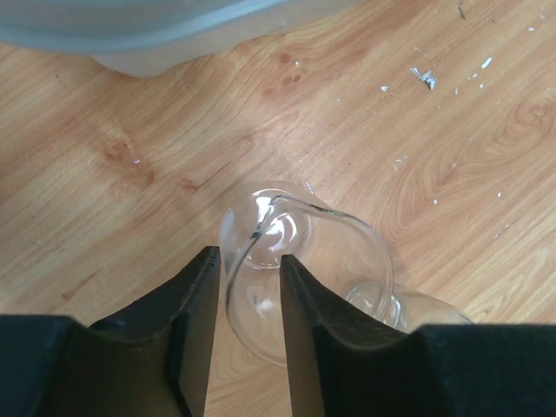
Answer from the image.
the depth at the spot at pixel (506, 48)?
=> 23.0 cm
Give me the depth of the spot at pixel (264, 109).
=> 18.6 cm
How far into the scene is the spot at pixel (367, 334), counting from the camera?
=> 7.4 cm
